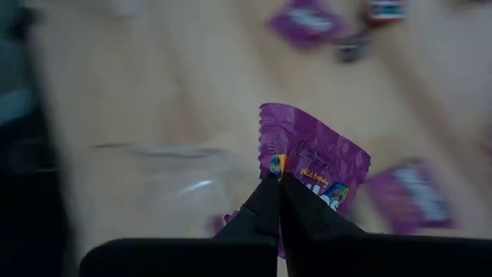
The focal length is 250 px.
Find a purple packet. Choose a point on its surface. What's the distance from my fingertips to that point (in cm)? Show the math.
Where the fingertips would meet: at (272, 182), depth ≈ 10.9 cm
Purple packet: at (409, 200), depth ≈ 25.9 cm
Ahead = object depth − fingertip depth = 25.9 − 10.9 = 15.0 cm
Right of the fingertips ≈ 15.8 cm
Down from the fingertips ≈ 4.5 cm
Distance = √(ahead² + right² + down²) = √(15.0² + 15.8² + 4.5²) = 22.2 cm
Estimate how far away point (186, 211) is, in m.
0.31
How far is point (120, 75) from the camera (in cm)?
36.6
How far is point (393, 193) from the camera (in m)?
0.26
